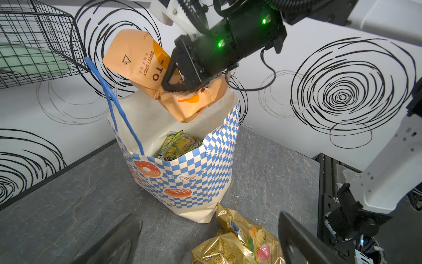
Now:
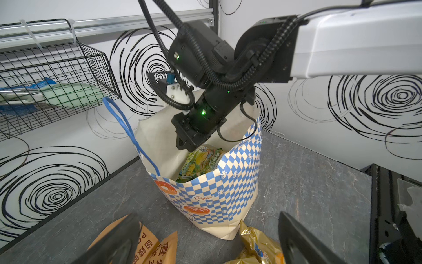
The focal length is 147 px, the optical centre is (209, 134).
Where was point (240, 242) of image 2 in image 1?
[216, 224]
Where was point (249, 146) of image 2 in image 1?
[228, 130]
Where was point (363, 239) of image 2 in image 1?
[313, 211]
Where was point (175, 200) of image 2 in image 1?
[155, 184]
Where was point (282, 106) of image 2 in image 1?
[252, 102]
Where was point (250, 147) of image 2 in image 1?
[229, 131]
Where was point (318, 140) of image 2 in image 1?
[281, 133]
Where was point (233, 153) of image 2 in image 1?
[214, 134]
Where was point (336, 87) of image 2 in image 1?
[297, 87]
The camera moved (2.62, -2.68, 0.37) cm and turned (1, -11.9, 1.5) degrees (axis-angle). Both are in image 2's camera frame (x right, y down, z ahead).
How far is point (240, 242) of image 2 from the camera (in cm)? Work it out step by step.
In image 1: (216, 224)
Lens distortion: small, but non-square pixels can throw off triangulation
Depth ≈ 37.5 cm
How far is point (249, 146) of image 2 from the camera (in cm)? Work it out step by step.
In image 1: (228, 130)
Lens distortion: small
Corrected for the turn = (228, 130) rotated by (-1, 11.9, -1.5) degrees = (260, 132)
Parallax in y = 132 − 146 = -14 px
Pixels from centre = 132 − 134 = -2 px
Depth = (focal length × move down − pixels from centre × move ahead) ÷ parallax = (147 × (-2.68) − (-2) × 0.37) ÷ (-14) = (-393.96 − (-0.74)) ÷ (-14) = -393.22 ÷ (-14) = 28.1 cm
